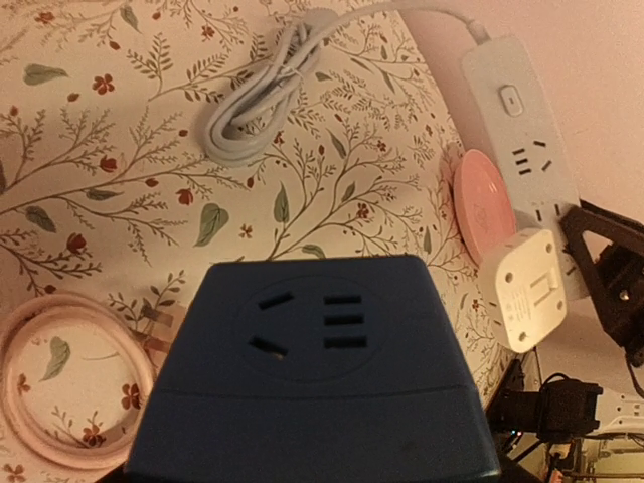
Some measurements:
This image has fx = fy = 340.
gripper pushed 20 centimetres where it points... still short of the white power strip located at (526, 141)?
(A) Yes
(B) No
B
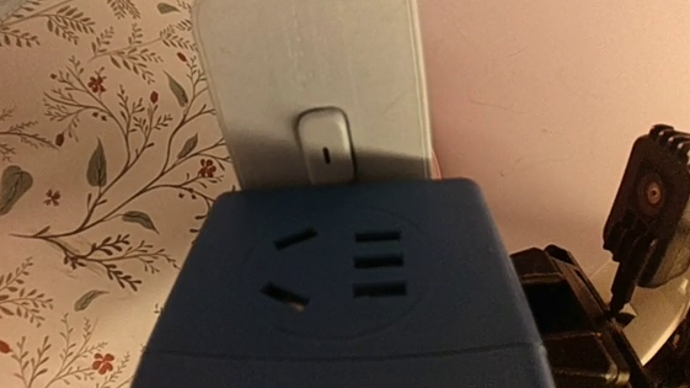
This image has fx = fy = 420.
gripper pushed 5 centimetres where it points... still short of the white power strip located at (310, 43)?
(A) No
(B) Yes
A
